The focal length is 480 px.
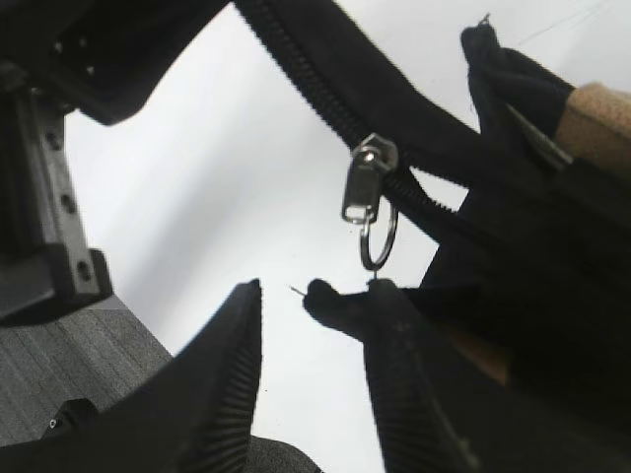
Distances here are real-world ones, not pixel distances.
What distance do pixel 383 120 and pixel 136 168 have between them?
38.8 centimetres

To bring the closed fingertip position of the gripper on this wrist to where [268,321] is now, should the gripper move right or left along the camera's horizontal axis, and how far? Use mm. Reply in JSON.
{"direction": "left", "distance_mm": 37}

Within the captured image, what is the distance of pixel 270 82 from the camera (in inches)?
16.19

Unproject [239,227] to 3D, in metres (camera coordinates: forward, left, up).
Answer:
(0.410, 0.067, -0.007)

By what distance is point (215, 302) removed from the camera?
0.411 meters

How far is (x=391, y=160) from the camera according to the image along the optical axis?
0.138 meters

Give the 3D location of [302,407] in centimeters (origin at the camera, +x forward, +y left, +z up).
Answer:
(35.1, 1.1, -13.7)

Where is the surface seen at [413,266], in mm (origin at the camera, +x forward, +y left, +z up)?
(333, -66, -33)

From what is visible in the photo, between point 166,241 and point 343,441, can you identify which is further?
point 166,241

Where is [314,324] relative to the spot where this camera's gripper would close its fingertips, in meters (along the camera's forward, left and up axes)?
(0.237, 0.002, -0.053)

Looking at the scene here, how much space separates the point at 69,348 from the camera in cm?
161.5

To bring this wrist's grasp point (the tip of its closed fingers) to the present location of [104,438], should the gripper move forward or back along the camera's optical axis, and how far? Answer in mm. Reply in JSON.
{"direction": "back", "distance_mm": 59}

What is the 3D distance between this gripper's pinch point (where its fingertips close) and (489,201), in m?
0.065

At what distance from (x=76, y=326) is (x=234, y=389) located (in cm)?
174.9

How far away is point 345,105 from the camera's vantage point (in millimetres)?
136

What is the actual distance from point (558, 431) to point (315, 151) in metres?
0.331

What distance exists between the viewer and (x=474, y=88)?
0.523 ft

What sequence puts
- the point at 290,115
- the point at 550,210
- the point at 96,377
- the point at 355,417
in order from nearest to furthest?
the point at 550,210, the point at 355,417, the point at 290,115, the point at 96,377

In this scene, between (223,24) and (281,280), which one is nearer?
(281,280)

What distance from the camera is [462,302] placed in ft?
0.505

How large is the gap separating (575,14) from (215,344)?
337 millimetres

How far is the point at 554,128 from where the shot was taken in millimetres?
153

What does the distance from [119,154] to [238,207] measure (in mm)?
158

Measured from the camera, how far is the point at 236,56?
1.420 feet

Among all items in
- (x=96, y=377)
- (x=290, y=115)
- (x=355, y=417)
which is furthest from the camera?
(x=96, y=377)

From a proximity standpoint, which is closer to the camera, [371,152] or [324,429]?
[371,152]

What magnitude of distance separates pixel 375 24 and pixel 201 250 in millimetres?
238
